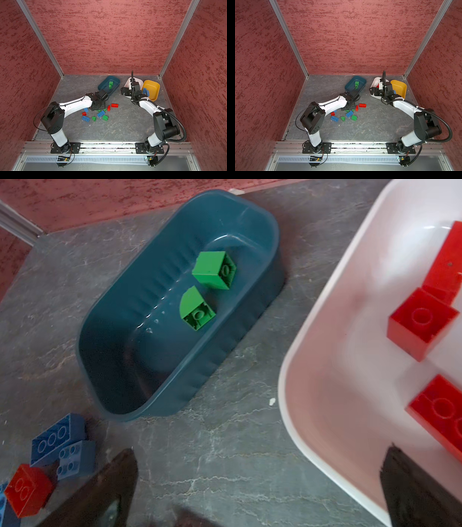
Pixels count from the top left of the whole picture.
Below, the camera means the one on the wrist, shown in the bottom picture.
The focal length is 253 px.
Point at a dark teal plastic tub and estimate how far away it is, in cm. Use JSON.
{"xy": [117, 356], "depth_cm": 32.3}
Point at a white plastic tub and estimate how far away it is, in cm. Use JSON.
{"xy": [327, 298], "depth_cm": 19.6}
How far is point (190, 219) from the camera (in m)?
0.326
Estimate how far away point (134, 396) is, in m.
0.288
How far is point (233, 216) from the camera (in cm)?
30.9
